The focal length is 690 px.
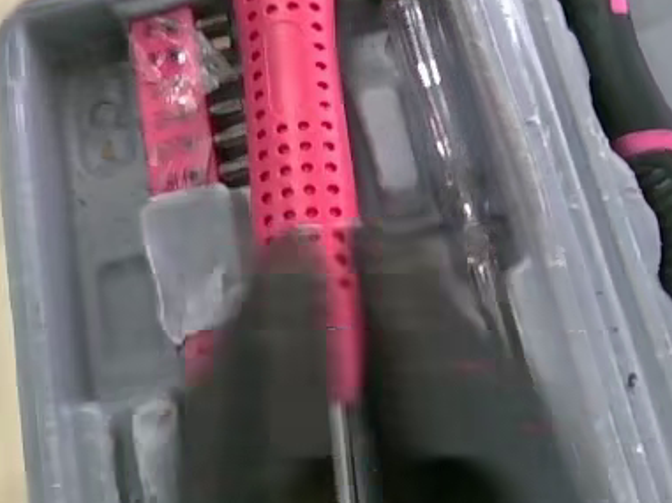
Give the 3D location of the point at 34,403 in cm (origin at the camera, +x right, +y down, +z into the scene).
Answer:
(-6.6, 3.3, 14.7)

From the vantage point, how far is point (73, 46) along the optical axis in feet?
0.549

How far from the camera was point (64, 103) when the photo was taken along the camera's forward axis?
17.2 cm

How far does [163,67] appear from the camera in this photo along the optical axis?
15.8 cm

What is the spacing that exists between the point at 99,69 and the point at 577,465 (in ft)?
0.467

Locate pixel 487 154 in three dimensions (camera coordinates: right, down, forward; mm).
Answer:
(32, -21, 151)

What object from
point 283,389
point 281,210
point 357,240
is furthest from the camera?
point 281,210

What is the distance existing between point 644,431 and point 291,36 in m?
0.107

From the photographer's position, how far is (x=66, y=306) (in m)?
0.157

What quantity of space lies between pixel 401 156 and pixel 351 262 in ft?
0.250

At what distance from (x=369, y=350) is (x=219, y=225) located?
0.087m

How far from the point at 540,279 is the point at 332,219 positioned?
0.043 meters

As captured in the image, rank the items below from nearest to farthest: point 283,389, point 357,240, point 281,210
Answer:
point 283,389
point 357,240
point 281,210

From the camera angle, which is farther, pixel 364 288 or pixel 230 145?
pixel 230 145

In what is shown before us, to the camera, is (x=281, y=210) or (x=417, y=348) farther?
(x=281, y=210)

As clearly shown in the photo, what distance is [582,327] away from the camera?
0.140 metres

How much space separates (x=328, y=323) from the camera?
7.2 cm

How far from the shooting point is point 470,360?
68 mm

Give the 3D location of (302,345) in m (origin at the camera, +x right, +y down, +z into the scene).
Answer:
(-0.003, 0.009, 0.068)

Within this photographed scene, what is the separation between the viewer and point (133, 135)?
0.169 m

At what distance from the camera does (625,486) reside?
13.6 centimetres

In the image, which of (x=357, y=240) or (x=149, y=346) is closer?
(x=357, y=240)

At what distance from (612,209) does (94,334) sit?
117mm
